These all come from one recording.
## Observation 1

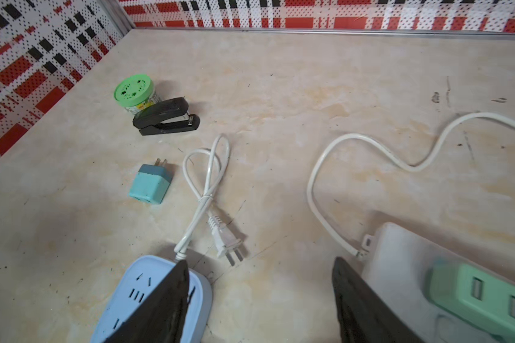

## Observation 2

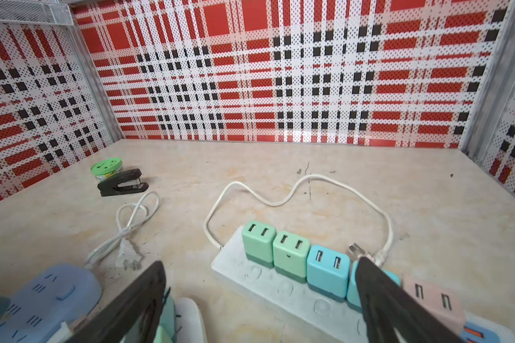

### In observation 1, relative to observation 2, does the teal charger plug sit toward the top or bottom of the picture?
top

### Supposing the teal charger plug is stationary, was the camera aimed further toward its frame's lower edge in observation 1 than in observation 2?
yes

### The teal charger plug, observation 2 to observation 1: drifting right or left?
left

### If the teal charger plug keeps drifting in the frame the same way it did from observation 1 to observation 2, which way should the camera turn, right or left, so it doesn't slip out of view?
right

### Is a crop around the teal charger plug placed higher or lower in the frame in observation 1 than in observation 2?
higher

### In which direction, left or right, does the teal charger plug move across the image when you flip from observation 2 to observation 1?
left

